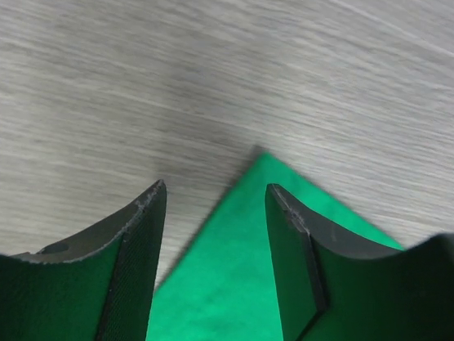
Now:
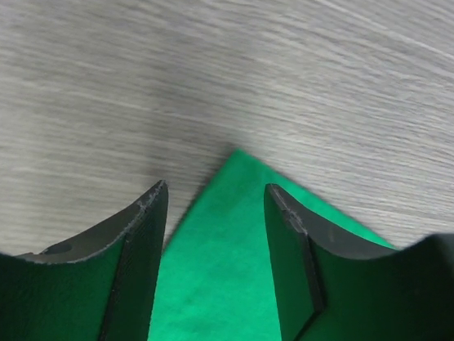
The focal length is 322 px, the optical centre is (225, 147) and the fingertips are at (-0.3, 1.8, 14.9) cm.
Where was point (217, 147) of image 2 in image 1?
[245, 150]
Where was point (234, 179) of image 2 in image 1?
[260, 182]
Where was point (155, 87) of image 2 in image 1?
[187, 89]
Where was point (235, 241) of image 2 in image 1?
[258, 243]
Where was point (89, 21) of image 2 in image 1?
[129, 23]
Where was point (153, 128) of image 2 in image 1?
[183, 129]
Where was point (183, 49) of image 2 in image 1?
[216, 52]
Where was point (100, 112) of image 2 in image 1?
[133, 111]
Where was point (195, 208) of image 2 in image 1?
[220, 208]
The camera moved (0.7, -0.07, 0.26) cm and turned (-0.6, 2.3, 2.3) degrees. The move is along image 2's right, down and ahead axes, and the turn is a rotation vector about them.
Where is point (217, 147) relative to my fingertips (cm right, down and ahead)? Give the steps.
Match in image 1: (245, 150)
Lens distortion: small
Corrected for the turn = (245, 150) rotated by (0.6, -2.3, -2.3) degrees = (232, 146)
Shift in x = 232 - 217 = 15 px
Pixels from centre = 232 - 225 = 7 px
Depth = (focal length × move right - pixels from centre × move ahead) / shift = (322 × 0.7 - 7 × 0.26) / 15 = (225.4 - 1.82) / 15 = 223.58 / 15 = 14.9 cm
Right of the camera = (x - centre x) × depth / focal length = (217 - 225) × 14.9 / 322 = -0.4 cm
Down from the camera = (y - centre y) × depth / focal length = (147 - 147) × 14.9 / 322 = 0.0 cm
From the fingertips = (right, down, depth) - fingertips = (-0.4, 0.0, 14.9) - (-0.3, 1.8, 14.9) = (-0.1, -1.8, 0.0) cm
Between the fingers? maybe
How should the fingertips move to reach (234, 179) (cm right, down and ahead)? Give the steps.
Match in image 1: (260, 182)
Lens distortion: small
Corrected for the turn = (260, 182) rotated by (0.6, -2.3, -2.3) degrees = (248, 177)
Shift in x = 248 - 234 = 14 px
Pixels from centre = 248 - 225 = 23 px
Depth = (focal length × move right - pixels from centre × move ahead) / shift = (322 × 0.7 - 23 × 0.26) / 14 = (225.4 - 5.98) / 14 = 219.42 / 14 = 15.7 cm
Right of the camera = (x - centre x) × depth / focal length = (234 - 225) × 15.7 / 322 = 0.4 cm
Down from the camera = (y - centre y) × depth / focal length = (179 - 147) × 15.7 / 322 = 1.6 cm
From the fingertips = (right, down, depth) - fingertips = (0.4, 1.6, 15.7) - (-0.3, 1.8, 14.9) = (0.7, -0.2, 0.8) cm
Between the fingers? maybe
